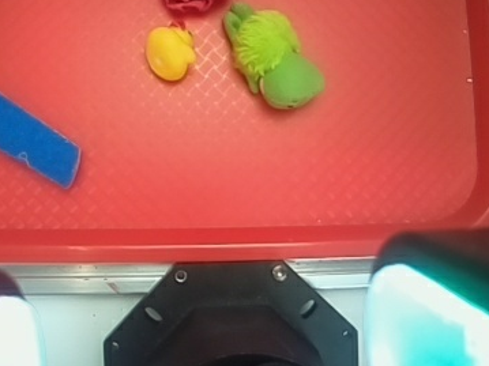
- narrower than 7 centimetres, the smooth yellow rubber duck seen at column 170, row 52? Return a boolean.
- True
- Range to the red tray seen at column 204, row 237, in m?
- 0.276 metres.
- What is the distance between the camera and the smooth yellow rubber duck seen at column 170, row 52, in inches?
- The depth is 10.6 inches.
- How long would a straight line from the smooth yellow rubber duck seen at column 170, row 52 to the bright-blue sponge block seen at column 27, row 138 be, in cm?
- 9.9 centimetres
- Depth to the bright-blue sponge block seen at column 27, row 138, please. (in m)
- 0.265 metres or so.
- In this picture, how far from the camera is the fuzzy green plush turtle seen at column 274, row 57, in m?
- Roughly 0.262 metres.
